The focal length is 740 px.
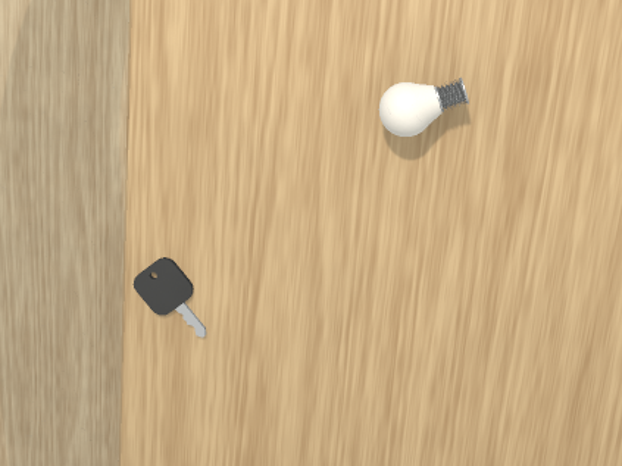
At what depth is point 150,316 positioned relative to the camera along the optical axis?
1.388 ft

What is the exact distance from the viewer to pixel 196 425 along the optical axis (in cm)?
43.6

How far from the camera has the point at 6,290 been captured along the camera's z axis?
136.4 centimetres

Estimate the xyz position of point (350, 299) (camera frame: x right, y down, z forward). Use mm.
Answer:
(22, 36, 404)

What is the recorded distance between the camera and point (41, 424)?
1422mm

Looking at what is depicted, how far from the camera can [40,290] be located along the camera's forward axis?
53.35 inches

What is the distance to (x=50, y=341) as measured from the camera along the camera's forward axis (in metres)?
1.378

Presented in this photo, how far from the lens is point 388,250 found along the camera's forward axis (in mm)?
394

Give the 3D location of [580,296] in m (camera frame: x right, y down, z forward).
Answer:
(0.144, 0.034, 0.385)

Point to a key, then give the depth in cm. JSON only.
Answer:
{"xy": [168, 291], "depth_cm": 41.5}

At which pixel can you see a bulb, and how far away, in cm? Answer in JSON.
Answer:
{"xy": [418, 105], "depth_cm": 34.9}

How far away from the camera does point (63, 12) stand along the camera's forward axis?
1227mm
